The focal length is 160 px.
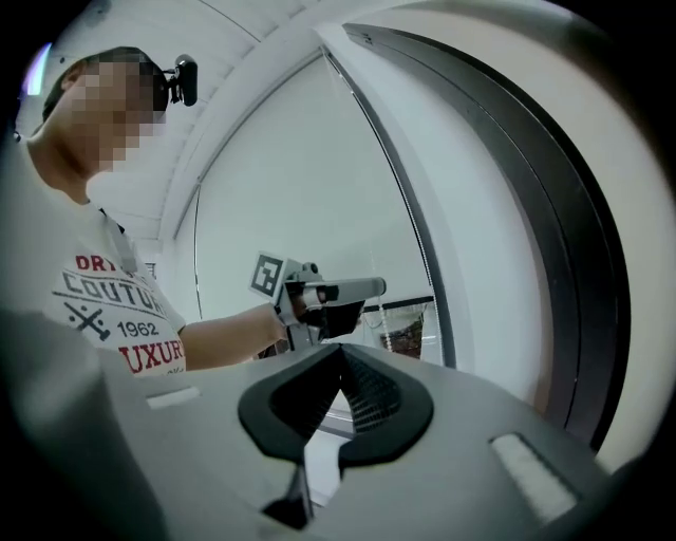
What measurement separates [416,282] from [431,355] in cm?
20.6

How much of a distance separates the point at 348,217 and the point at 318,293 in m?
0.318

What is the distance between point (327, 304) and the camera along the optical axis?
0.198m

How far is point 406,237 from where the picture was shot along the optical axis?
0.385 m

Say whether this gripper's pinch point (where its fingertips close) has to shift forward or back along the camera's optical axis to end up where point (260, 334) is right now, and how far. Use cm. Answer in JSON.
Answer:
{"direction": "forward", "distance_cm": 12.5}

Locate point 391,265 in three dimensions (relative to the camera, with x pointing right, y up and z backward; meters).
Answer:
(0.126, 0.002, -0.403)

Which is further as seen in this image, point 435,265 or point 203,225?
point 203,225

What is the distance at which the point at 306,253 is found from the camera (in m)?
0.527

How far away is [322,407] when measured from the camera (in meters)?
0.079

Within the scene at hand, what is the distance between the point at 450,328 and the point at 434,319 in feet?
0.179

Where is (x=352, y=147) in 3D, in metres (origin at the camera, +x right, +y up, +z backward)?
(0.032, 0.393, -0.455)

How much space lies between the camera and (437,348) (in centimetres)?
35.8

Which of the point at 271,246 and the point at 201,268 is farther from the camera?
the point at 201,268

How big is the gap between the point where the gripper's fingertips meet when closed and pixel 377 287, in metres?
0.105

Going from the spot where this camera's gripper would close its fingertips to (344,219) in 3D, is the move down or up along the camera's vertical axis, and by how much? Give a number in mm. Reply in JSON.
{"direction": "up", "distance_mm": 194}

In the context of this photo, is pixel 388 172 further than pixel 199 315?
No

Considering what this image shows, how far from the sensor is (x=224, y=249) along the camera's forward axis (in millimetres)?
834

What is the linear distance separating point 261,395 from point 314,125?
812mm

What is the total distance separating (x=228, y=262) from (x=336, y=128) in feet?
2.825

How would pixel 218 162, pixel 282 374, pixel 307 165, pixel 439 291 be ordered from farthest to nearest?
pixel 218 162 > pixel 307 165 > pixel 439 291 > pixel 282 374

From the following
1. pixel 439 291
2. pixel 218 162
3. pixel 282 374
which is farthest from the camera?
pixel 218 162

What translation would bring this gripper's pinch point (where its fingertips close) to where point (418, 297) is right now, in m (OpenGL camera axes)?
(0.198, -0.025, -0.266)

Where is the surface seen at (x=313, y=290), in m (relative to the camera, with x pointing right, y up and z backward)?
(-0.038, -0.031, -0.205)

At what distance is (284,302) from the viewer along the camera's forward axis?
19.4cm

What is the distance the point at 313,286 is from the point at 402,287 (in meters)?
0.267

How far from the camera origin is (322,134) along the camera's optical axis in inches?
20.18

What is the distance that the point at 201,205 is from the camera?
1.160 meters
